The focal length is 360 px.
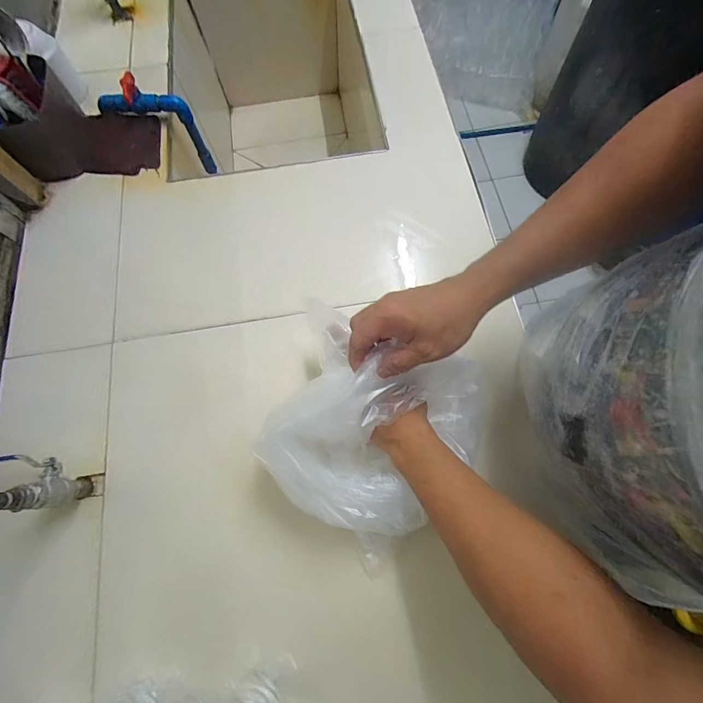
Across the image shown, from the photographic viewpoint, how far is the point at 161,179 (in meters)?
0.652

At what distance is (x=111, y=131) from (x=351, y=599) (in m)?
0.921

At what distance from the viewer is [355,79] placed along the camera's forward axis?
1204 mm

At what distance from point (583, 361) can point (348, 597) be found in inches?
17.14

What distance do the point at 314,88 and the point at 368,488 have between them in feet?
4.599

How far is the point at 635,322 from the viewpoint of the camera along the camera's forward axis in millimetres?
258

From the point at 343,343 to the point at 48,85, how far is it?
2.320ft

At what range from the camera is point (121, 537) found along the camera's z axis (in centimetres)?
47.7

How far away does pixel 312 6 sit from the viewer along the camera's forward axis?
3.441 feet

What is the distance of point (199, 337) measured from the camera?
54.4 centimetres

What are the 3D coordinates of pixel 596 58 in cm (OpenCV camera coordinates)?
(88.0, -105.3, 130.6)

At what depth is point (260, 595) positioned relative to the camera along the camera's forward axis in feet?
1.598

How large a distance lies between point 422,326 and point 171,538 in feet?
1.471

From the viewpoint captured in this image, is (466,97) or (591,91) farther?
(466,97)

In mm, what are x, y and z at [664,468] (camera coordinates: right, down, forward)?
(194, 72, 226)

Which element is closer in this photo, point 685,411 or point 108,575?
point 685,411

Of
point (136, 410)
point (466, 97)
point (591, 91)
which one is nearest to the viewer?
point (136, 410)

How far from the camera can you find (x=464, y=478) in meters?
0.325

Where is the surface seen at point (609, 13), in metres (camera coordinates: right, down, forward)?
(0.820, -1.075, 1.157)

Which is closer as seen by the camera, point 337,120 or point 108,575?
point 108,575

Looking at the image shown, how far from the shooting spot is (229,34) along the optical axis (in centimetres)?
109.4

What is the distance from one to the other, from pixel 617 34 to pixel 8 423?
1965 mm

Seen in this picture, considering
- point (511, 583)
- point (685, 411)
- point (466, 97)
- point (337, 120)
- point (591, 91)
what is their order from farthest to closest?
1. point (466, 97)
2. point (591, 91)
3. point (337, 120)
4. point (511, 583)
5. point (685, 411)
